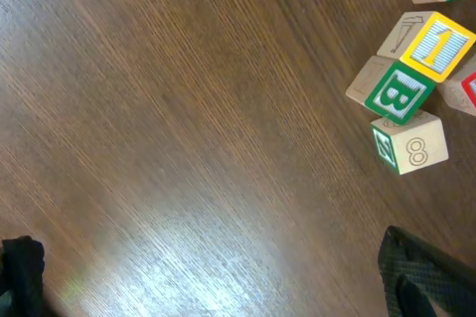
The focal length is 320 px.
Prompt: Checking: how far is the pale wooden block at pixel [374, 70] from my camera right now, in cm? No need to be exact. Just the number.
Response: 20

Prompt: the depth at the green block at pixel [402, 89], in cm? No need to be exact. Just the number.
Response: 19

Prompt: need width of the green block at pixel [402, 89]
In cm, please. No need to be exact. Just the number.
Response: 3

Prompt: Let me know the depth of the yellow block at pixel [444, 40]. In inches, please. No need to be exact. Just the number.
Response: 7

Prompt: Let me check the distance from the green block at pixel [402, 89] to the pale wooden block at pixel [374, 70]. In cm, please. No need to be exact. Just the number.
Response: 2

